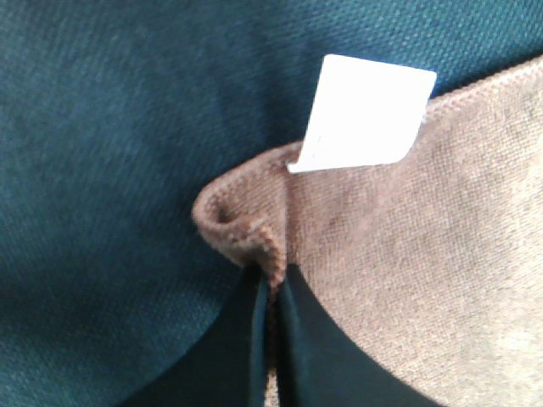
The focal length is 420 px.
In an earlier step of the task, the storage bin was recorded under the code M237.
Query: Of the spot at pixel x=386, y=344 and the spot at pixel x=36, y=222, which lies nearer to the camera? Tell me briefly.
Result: Pretty sure it's the spot at pixel x=36, y=222.
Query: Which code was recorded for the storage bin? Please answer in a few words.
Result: The code M237
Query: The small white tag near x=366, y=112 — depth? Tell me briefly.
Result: Approximately 11.4 cm.
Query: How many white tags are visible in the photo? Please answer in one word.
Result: One
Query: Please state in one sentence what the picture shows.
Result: The picture shows a close view of a folded brownish-pink fabric with a white tag, set against dark teal fabric.
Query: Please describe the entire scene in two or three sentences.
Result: A brownish-pink piece of fabric with a stitched edge lies against dark teal fabric, and a white tag is at its upper edge. The brownish fabric is bunched into a fold near the middle of the view. Dark, blurred shapes appear at the bottom, below the fold.
